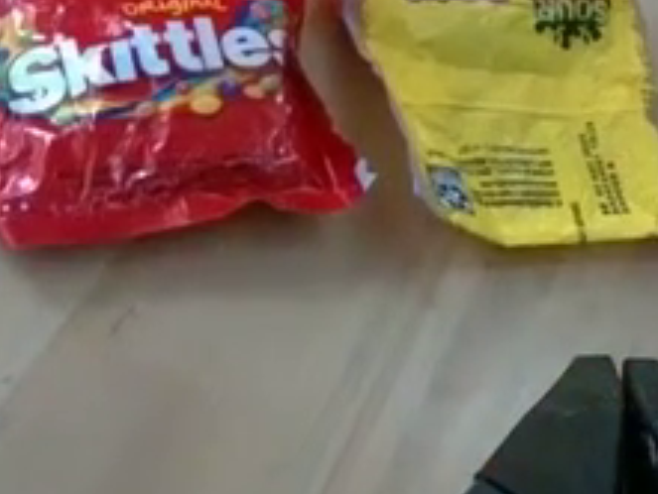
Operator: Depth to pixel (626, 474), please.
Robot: 8.2 cm.
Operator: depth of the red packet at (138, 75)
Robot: 19.9 cm.
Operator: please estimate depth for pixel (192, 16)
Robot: 20.7 cm.
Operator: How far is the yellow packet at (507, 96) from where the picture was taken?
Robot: 21.5 cm.
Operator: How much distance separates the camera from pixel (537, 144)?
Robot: 21.2 cm.
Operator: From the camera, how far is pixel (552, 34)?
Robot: 22.1 cm.
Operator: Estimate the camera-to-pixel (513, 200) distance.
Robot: 20.4 cm.
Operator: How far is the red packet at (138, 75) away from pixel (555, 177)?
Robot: 8.8 cm.
